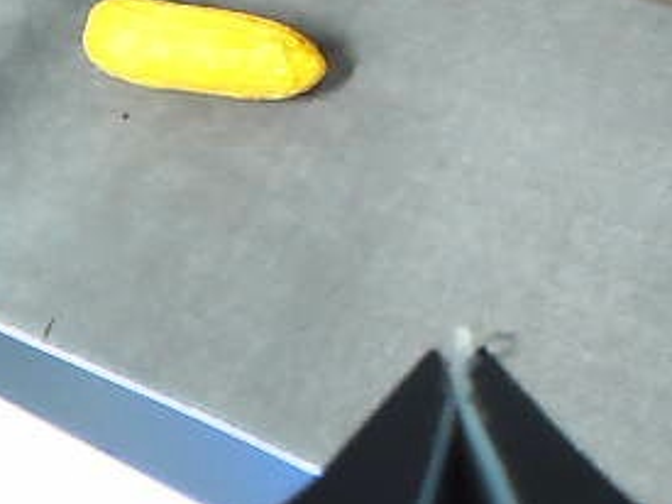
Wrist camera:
> Which one's nearer, the spot at pixel [467, 497] or the spot at pixel [485, 272]?
the spot at pixel [467, 497]
> What is the depth value of the spot at pixel [226, 214]?
approx. 53.2 centimetres
> What's the spatial distance between the spot at pixel [485, 272] and the spot at pixel [59, 260]?
approx. 22.2 centimetres
